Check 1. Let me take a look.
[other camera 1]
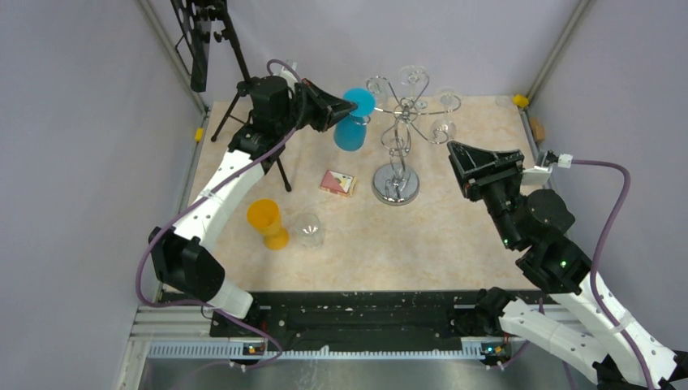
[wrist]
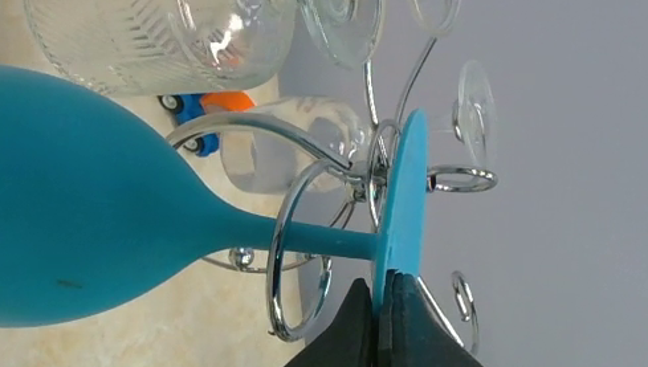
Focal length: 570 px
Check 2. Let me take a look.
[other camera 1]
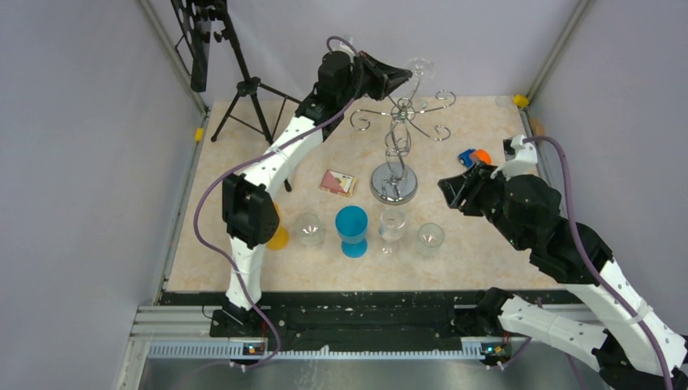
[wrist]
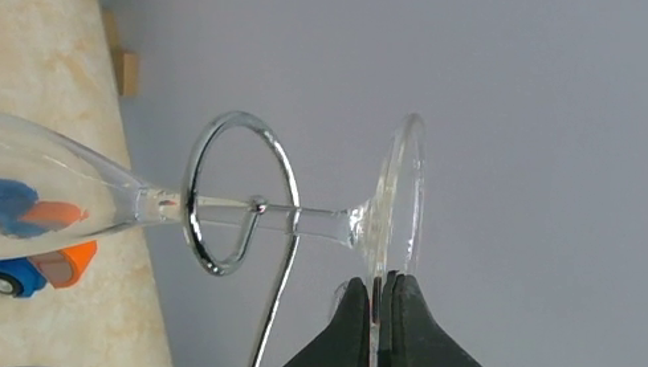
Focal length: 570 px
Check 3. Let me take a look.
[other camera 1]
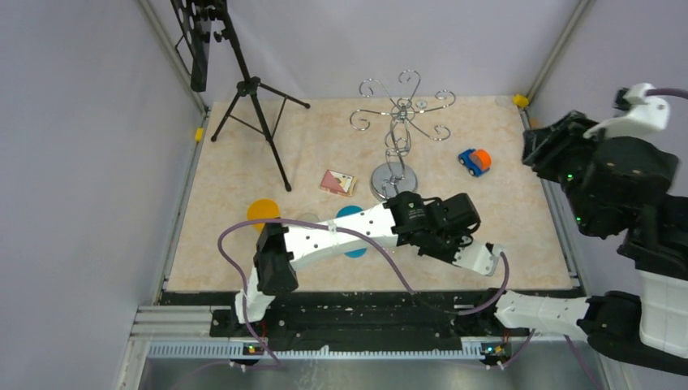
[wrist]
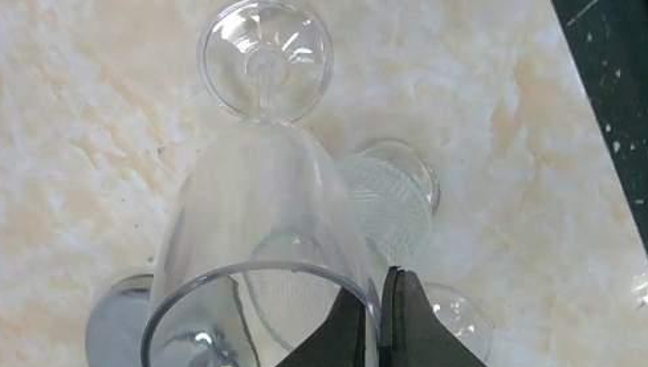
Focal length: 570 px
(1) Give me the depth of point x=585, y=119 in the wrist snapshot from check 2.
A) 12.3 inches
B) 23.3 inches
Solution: B
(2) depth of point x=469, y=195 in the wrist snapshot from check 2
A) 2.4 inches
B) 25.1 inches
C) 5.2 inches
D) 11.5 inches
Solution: B
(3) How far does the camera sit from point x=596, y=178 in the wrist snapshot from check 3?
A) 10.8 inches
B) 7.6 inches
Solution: A
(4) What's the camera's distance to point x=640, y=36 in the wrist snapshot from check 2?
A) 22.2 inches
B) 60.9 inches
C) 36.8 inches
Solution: A
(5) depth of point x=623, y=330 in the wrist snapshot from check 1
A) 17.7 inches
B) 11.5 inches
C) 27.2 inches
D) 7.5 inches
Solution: C
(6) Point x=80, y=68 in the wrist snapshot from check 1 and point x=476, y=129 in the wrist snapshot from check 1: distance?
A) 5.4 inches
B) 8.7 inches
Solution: B
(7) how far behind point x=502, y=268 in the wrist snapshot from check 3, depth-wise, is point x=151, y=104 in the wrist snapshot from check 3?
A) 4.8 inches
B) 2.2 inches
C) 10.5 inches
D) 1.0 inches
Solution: B
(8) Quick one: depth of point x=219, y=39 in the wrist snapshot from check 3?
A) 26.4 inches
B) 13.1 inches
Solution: B
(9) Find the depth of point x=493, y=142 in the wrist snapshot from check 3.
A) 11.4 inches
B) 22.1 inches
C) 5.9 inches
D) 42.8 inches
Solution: A
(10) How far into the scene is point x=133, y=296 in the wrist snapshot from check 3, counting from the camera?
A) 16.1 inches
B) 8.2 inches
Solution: A
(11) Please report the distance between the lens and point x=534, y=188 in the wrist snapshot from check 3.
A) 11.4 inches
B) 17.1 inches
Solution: A
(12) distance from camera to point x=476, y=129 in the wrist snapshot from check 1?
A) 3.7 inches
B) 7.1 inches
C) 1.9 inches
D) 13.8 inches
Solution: D
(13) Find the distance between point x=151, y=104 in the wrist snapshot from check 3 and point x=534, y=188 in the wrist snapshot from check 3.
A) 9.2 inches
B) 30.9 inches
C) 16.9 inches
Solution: A
